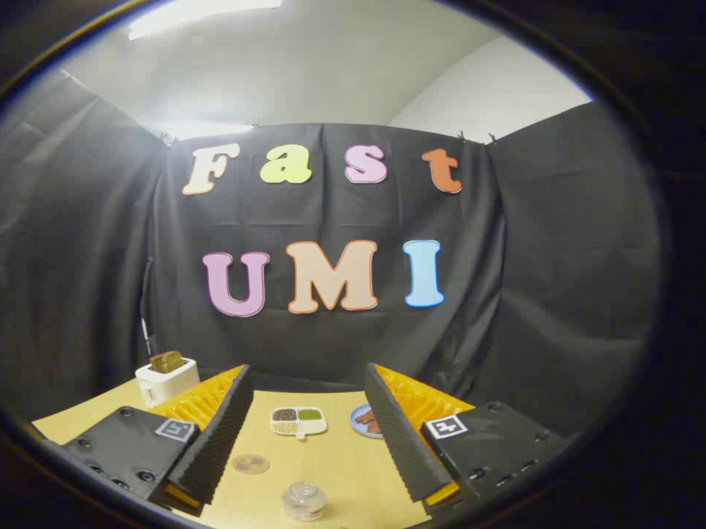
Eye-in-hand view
I need to know if the spot at pixel (173, 166) is closer than 680 mm to the camera.
Nope.
In terms of depth, which comes first from the camera: the spot at pixel (426, 392) or the spot at pixel (304, 197)?
The spot at pixel (426, 392).
Depth to the spot at pixel (164, 274), please. Answer in millimetres.
Roughly 848 mm.
Can you tell how far the spot at pixel (324, 138) is from the camera in millimetres?
Roughly 1027 mm.
what is distance of the spot at pixel (490, 225) to the camera
Answer in millimetres.
Roughly 948 mm.
